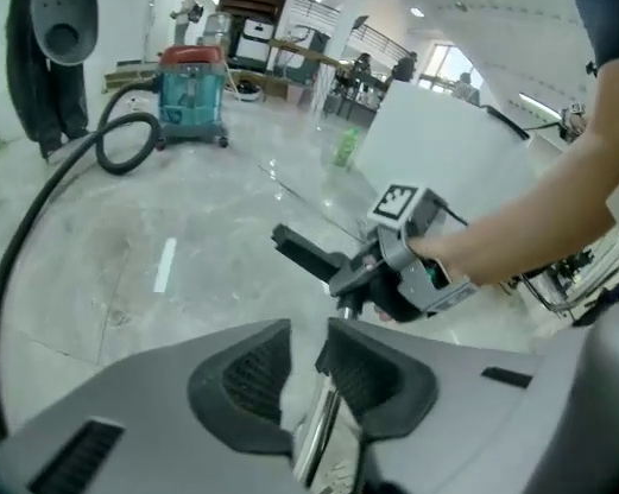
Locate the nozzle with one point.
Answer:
[304,252]

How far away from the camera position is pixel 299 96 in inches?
92.18

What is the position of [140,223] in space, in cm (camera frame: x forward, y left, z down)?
(36.7, 44.1, -5.2)

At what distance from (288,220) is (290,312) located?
0.288 metres

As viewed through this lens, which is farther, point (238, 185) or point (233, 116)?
point (233, 116)

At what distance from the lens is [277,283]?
411 millimetres

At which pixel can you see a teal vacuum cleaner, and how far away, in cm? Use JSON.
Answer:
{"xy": [193, 90], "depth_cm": 48.0}

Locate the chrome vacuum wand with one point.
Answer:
(322, 431)

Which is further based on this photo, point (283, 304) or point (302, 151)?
point (302, 151)

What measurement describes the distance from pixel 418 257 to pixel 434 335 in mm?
446

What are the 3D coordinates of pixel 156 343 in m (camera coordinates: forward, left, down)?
(0.246, 0.271, 0.179)

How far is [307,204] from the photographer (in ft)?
2.096

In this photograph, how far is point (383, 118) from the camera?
0.861m

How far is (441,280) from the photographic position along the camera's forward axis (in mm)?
166

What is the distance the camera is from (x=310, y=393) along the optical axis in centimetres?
28.7

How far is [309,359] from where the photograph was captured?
328mm

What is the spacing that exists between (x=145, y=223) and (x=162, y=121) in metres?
0.536

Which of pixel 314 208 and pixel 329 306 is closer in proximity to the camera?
pixel 329 306

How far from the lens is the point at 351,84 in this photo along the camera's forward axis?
100.81 inches

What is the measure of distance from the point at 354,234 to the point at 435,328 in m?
0.402
